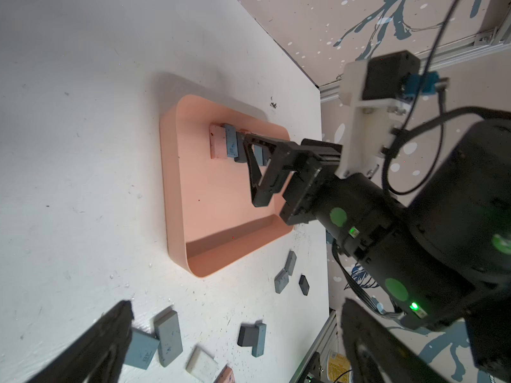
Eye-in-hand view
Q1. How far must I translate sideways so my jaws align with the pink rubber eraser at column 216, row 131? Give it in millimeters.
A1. 27 mm to the left

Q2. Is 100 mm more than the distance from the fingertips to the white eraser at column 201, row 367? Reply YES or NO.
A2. NO

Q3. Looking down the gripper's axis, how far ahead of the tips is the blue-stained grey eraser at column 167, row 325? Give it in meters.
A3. 0.082 m

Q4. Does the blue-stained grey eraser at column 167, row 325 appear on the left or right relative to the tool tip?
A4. left

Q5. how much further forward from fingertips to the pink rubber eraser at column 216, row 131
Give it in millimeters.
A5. 242 mm

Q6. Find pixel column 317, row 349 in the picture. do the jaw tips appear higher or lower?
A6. higher

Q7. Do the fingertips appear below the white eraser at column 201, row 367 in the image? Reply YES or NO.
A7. NO

